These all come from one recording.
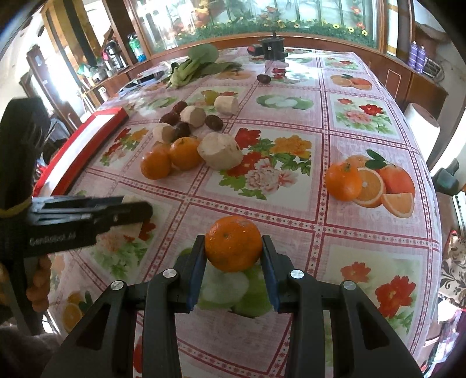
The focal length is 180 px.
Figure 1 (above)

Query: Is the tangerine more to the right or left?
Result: right
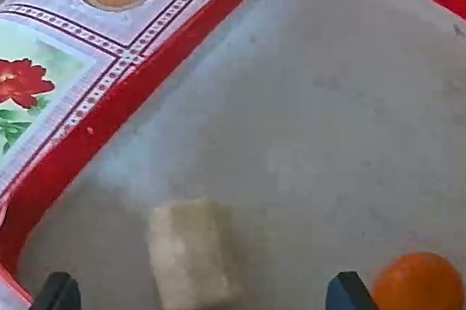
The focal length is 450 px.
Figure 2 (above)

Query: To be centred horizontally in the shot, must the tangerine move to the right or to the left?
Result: left
